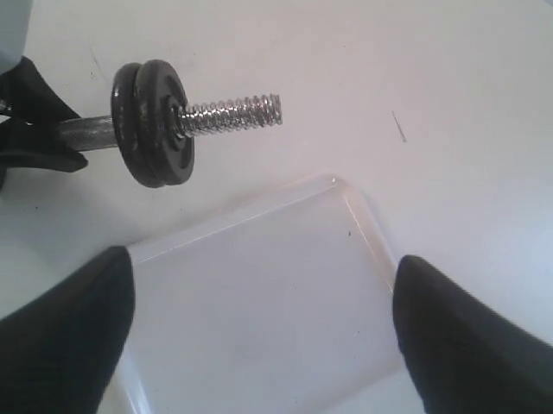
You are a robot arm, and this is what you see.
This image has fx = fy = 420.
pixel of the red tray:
not in view
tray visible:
yes
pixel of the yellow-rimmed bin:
not visible
